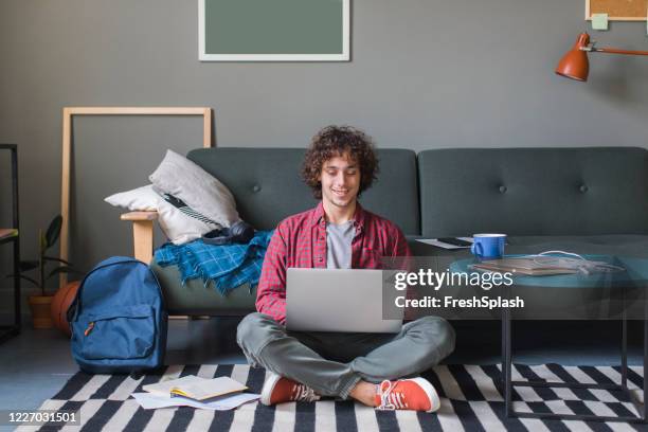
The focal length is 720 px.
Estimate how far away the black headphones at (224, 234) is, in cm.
277.5
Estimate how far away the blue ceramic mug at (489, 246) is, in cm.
208.4
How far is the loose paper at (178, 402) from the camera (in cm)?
210.7
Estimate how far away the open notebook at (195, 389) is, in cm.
219.5
